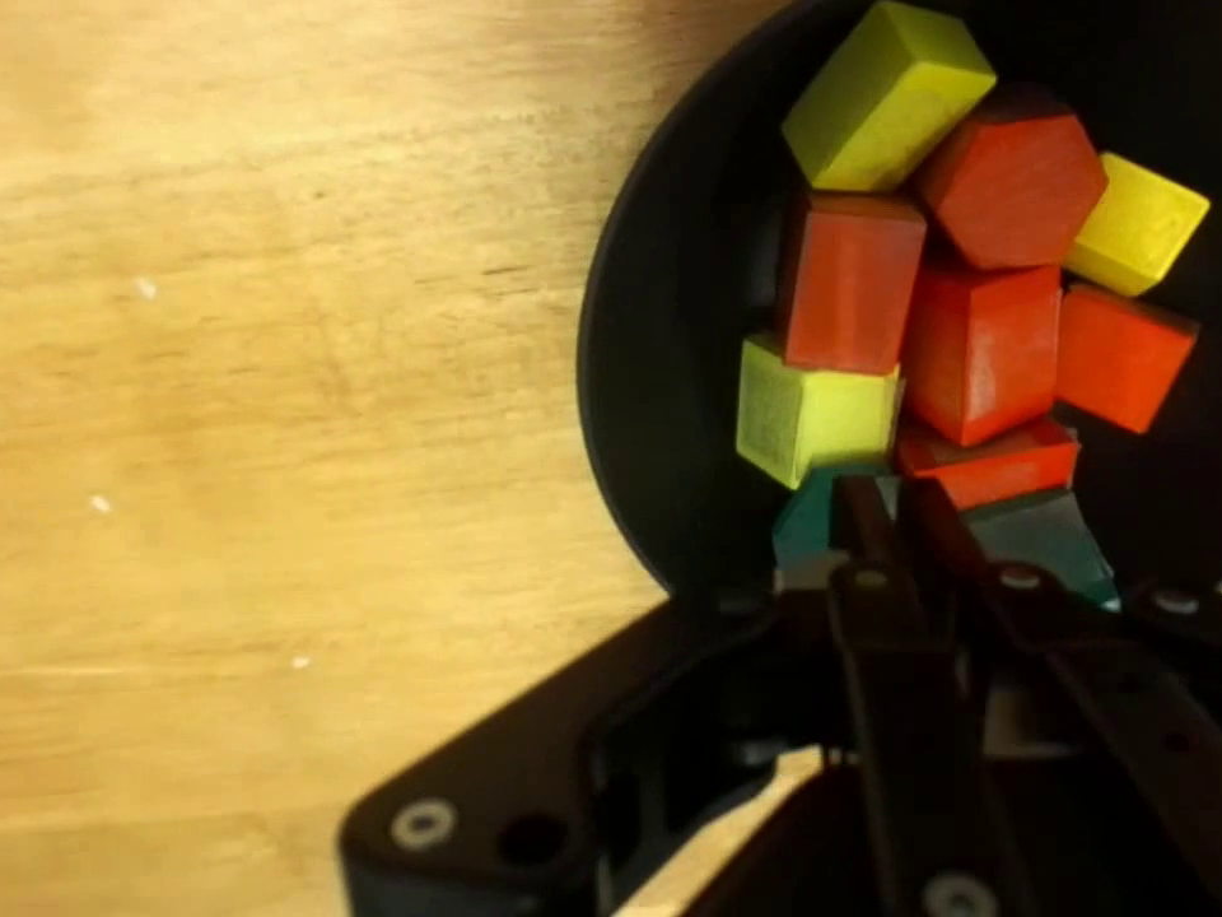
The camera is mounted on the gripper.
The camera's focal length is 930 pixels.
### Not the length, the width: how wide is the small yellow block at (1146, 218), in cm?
2.2 cm

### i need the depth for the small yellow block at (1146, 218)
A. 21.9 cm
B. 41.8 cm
A

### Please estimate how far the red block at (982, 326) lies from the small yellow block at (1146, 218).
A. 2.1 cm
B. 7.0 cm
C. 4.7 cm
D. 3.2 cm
C

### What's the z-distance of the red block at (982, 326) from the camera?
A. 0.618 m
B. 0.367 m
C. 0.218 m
C

